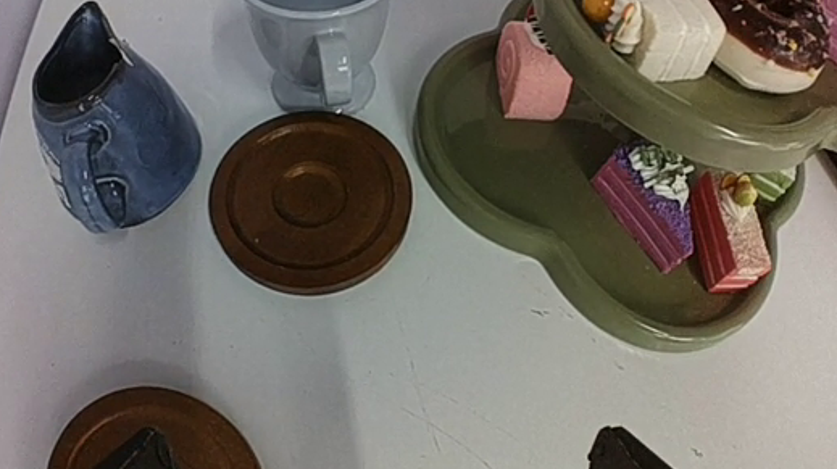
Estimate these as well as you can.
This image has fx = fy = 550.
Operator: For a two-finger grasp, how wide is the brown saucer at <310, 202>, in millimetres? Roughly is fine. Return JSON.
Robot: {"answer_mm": 107}
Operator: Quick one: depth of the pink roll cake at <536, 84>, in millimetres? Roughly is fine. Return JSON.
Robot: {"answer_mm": 319}
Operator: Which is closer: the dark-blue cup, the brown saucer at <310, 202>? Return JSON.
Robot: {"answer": "dark-blue cup"}
